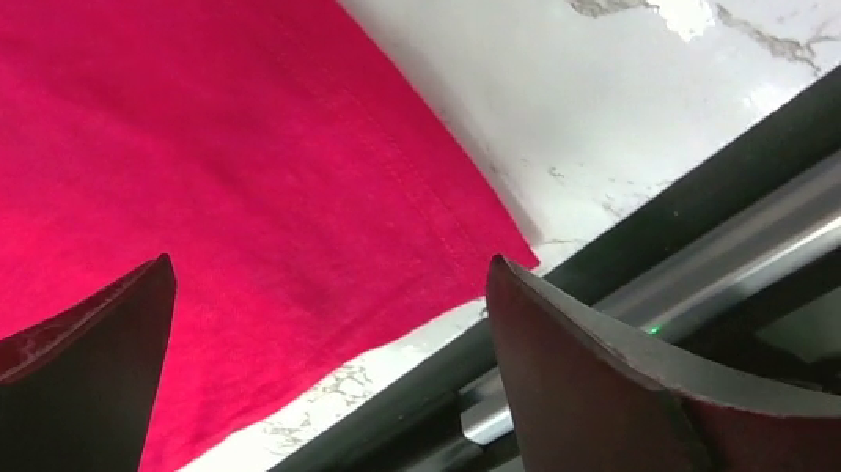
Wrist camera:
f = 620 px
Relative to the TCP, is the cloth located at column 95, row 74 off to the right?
no
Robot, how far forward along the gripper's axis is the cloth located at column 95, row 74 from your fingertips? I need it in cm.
~5 cm
